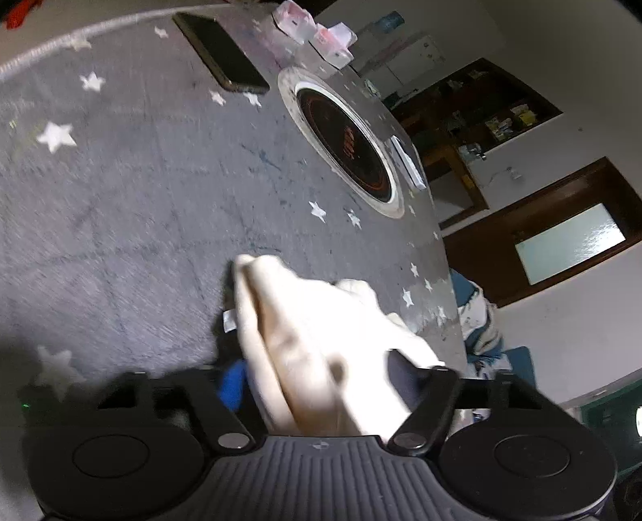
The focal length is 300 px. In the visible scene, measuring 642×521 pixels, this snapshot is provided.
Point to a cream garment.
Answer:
(304, 320)

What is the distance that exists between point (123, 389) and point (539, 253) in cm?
270.4

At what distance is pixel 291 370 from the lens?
0.129 m

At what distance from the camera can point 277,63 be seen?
403 mm

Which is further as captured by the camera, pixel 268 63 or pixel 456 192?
pixel 456 192

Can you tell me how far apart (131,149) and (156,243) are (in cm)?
6.9

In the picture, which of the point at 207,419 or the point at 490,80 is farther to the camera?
the point at 490,80

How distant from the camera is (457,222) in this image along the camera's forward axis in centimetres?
250.6

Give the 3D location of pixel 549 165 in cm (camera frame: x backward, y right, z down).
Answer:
(-201.3, 201.2, -88.9)

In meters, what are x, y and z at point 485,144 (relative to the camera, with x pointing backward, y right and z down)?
(-2.809, 1.800, -1.308)

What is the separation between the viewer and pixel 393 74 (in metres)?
3.721

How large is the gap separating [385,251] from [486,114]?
3.847m

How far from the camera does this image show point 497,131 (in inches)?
109.67

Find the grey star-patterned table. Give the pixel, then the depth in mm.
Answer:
(117, 199), 137 mm

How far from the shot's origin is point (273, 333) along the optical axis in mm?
143

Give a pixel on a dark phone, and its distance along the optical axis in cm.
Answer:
[223,53], 27.3 cm

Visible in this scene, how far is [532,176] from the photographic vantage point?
211.6 centimetres

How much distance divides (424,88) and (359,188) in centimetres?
482.6

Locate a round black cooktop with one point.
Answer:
[345,142]

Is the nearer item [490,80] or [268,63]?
[268,63]

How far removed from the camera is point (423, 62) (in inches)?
137.40
